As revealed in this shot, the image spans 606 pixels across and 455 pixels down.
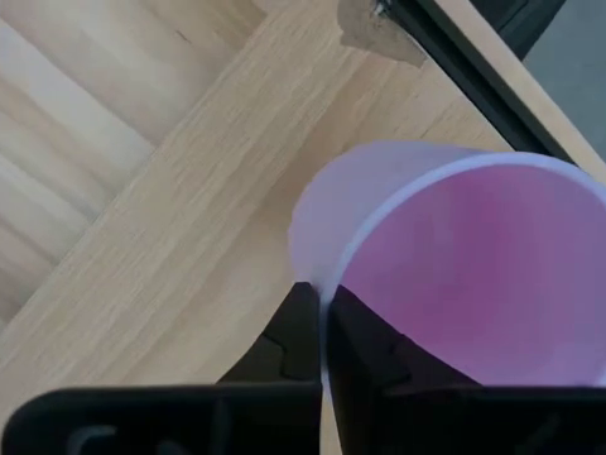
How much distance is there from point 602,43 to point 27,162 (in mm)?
1291

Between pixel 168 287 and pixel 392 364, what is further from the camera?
pixel 168 287

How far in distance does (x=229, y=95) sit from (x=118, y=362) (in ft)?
0.46

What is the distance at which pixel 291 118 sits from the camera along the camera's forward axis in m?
0.18

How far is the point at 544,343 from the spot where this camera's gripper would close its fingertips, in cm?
7.2

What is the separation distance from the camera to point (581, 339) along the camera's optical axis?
0.12 m

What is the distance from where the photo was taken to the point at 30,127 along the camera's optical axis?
0.709ft

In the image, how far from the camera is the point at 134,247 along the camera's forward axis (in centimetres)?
18.6

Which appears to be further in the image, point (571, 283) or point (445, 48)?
point (445, 48)

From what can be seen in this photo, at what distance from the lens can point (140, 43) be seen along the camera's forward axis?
0.699ft

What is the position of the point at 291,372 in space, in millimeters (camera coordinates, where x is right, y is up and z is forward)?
(-2, -22, 61)

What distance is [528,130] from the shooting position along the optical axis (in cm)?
22.5

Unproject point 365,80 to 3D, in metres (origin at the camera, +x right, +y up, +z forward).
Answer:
(0.028, 0.066, 0.183)

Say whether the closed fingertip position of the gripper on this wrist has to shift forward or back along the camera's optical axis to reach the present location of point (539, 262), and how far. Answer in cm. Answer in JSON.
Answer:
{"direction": "forward", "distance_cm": 2.2}

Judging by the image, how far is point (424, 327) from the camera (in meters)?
0.15

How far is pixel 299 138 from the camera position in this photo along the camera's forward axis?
0.18 meters

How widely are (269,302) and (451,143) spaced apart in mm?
114

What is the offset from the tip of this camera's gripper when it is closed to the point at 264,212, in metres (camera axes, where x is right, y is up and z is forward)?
(-0.025, 0.026, 0.079)

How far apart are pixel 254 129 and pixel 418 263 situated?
91 mm

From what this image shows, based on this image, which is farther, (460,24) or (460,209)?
(460,24)

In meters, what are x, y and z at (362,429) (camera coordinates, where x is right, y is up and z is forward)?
(0.010, -0.034, 0.069)

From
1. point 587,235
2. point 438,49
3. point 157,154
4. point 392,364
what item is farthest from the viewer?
point 438,49

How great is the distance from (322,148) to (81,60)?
0.14 meters

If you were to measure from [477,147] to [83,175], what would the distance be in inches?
8.18

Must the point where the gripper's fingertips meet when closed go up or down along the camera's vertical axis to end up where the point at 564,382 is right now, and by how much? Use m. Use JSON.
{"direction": "down", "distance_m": 0.025}

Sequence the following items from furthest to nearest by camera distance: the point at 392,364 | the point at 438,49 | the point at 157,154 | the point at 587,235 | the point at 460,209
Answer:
the point at 438,49 > the point at 157,154 > the point at 460,209 > the point at 587,235 > the point at 392,364

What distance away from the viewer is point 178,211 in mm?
185
